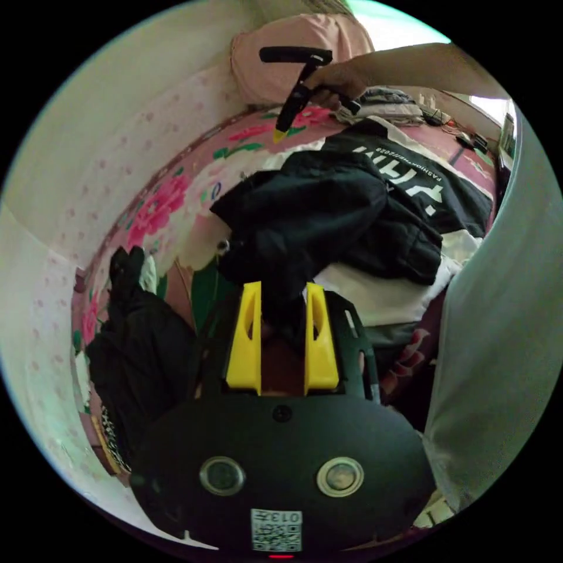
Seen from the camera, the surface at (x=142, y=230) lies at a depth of 618 millimeters.
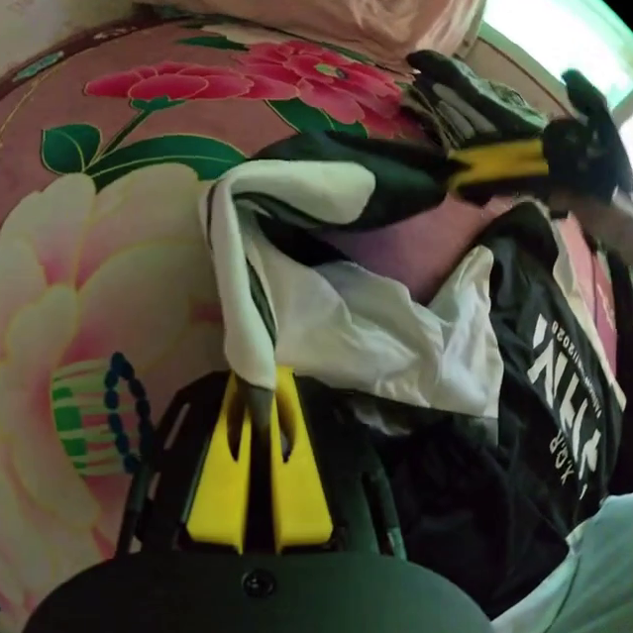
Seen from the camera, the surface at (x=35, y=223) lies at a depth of 208 millimeters.
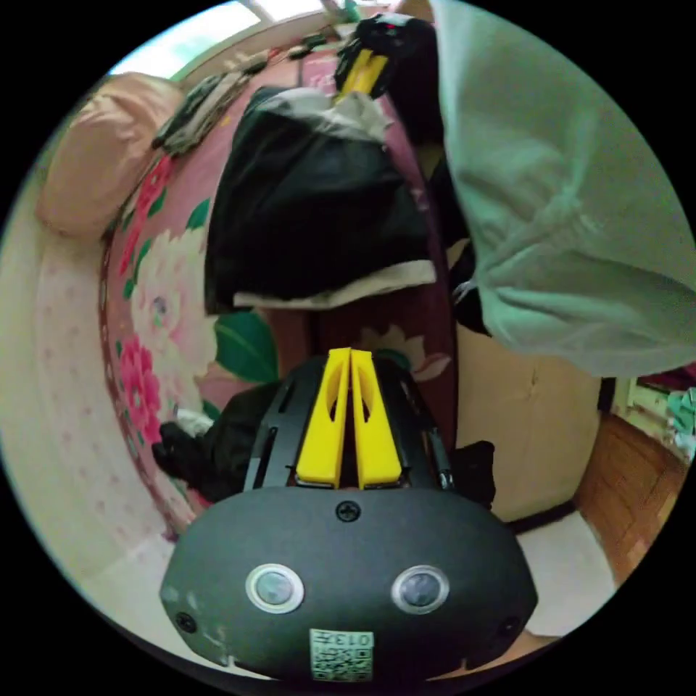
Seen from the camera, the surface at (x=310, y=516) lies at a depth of 43 millimeters.
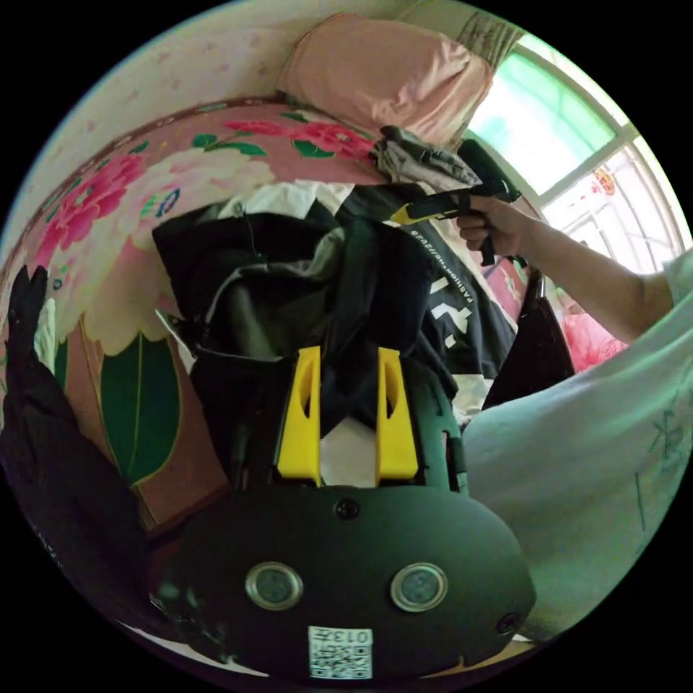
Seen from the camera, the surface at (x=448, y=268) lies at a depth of 400 millimeters.
